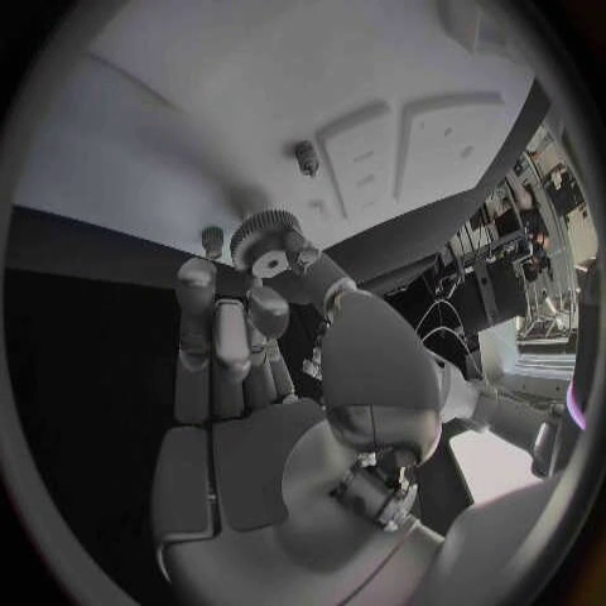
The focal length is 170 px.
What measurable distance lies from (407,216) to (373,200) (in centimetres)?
11.5

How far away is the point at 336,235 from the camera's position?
237 mm

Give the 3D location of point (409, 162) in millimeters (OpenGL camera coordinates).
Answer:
(102, 103, -116)

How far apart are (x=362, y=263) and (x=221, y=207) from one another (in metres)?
0.363

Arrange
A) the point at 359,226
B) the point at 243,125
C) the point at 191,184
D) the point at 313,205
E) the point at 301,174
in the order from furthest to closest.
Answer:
1. the point at 359,226
2. the point at 313,205
3. the point at 301,174
4. the point at 191,184
5. the point at 243,125

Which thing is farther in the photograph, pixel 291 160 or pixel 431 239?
pixel 431 239

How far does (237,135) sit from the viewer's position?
0.079 meters

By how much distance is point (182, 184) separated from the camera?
0.303 feet

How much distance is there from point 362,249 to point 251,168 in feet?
0.900

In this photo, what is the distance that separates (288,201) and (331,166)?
50mm

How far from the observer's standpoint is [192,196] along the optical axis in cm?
10.5

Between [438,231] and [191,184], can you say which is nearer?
[191,184]

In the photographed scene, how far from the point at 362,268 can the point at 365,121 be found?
39.9 centimetres

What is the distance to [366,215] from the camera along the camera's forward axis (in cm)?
19.9

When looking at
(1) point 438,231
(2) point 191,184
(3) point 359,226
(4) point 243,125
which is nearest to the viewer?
(4) point 243,125

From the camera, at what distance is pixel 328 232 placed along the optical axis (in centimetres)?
22.4

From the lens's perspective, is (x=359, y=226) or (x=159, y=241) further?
(x=359, y=226)

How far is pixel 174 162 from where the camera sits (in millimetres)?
75

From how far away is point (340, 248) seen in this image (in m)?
0.291

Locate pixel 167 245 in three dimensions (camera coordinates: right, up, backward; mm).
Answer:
(-133, 46, -139)

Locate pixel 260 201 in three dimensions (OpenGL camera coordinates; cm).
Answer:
(-3.3, 7.1, -13.8)

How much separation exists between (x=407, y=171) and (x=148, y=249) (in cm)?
27.4

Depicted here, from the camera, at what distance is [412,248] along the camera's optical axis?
390 mm
